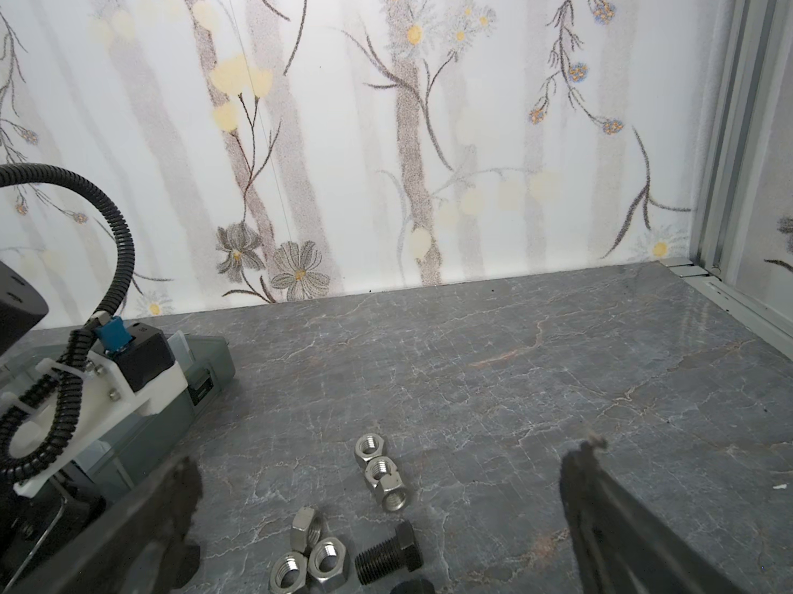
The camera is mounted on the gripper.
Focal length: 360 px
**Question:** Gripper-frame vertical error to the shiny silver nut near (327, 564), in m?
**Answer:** 0.188 meters down

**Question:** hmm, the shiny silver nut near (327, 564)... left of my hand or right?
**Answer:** left

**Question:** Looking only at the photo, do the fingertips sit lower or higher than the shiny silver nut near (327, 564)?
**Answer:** higher

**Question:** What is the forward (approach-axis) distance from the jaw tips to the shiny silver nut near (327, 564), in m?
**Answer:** 0.075 meters

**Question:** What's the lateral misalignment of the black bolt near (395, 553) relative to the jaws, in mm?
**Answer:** 15 millimeters right

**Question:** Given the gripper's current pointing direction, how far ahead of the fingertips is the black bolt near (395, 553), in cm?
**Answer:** 6.8 centimeters

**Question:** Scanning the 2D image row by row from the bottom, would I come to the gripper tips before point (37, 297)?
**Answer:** yes

